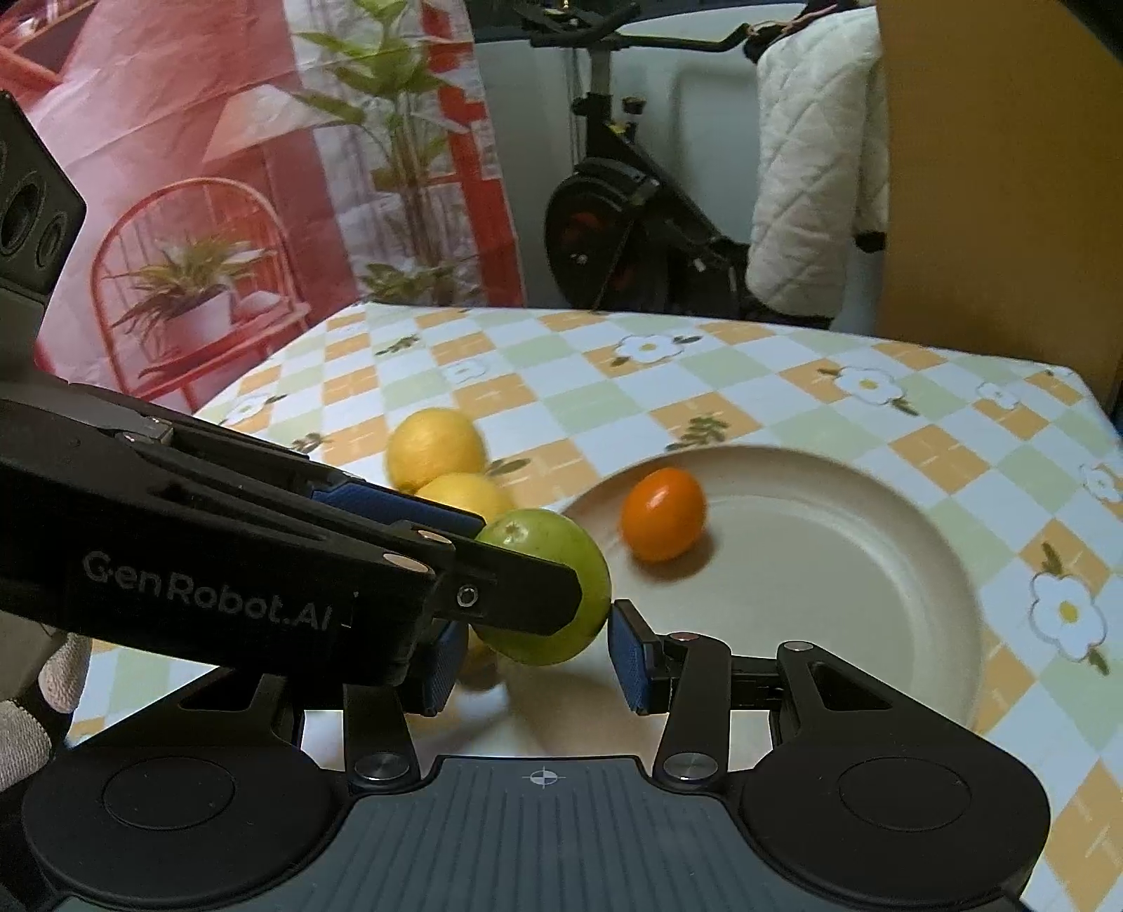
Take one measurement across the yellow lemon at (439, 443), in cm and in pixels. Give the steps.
Physical size: about 5.0 cm
Edges: (385, 461), (477, 432)
Size in the image = sqrt((477 - 385)^2 + (461 - 432)^2) = 96 px
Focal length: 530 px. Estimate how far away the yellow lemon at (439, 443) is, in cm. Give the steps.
Depth = focal length * physical size / size in the image = 530 * 5.0 / 96 = 27.6 cm
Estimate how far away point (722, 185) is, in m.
1.148
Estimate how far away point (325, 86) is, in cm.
71.0
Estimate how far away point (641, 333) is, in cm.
43.3
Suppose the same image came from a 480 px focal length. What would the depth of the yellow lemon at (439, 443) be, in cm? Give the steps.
Depth = focal length * physical size / size in the image = 480 * 5.0 / 96 = 25.0 cm
